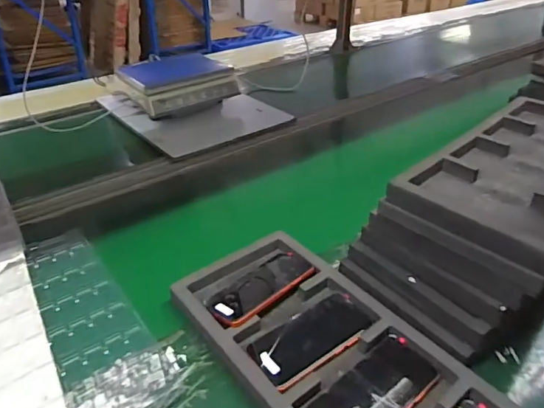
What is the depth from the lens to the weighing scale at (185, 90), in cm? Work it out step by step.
Opposite edges: (125, 94), (233, 68)
Real span parallel to the image plane ≈ 34.7 cm
Apparent span = sqrt((233 - 125)^2 + (94 - 68)^2) = 111 px
Focal length ≈ 460 px
Depth = focal length * real span / apparent span = 460 * 34.7 / 111 = 143.8 cm
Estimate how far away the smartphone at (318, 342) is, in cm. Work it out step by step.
Opposite edges: (263, 373), (359, 306)
Real span parallel to the image plane ≈ 15.8 cm
Apparent span = sqrt((359 - 263)^2 + (373 - 306)^2) = 117 px
Depth = focal length * real span / apparent span = 460 * 15.8 / 117 = 62.1 cm
